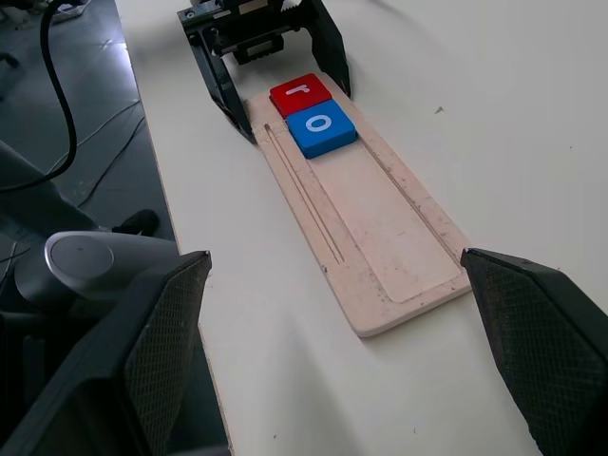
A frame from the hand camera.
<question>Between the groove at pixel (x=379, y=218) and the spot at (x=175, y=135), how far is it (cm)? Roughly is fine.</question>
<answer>15 centimetres.</answer>
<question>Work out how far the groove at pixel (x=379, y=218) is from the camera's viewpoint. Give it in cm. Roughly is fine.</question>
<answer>18 centimetres.</answer>
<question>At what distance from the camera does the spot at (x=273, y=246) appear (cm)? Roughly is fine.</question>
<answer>18 centimetres.</answer>
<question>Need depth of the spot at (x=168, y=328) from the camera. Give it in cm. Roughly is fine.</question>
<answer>7 centimetres.</answer>
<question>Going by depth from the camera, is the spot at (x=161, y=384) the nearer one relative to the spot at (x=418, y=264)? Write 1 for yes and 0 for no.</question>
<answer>1</answer>
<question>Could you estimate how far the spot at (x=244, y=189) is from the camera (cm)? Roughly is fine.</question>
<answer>21 centimetres.</answer>
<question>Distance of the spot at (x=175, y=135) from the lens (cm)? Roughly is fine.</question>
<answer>24 centimetres.</answer>
